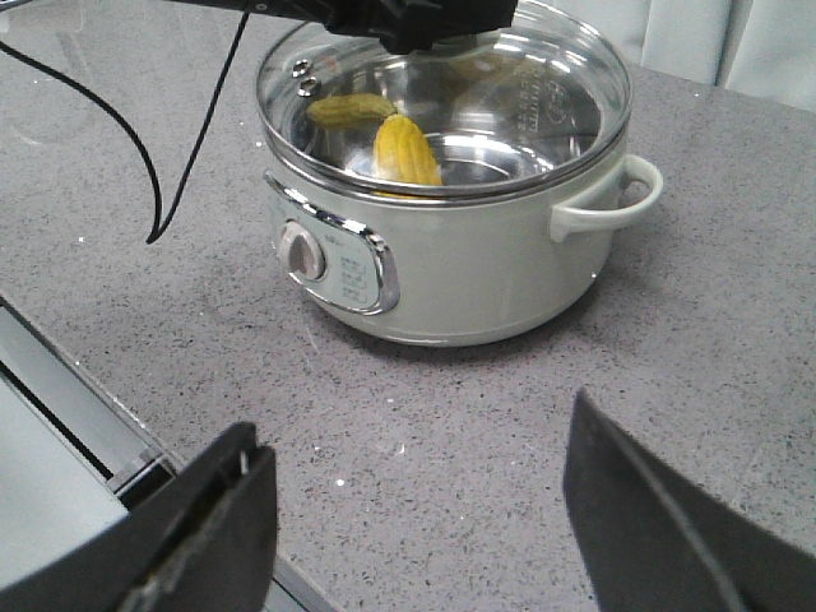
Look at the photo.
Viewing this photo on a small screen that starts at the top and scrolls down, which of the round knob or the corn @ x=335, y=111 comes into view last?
the round knob
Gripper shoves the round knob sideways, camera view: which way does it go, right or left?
left
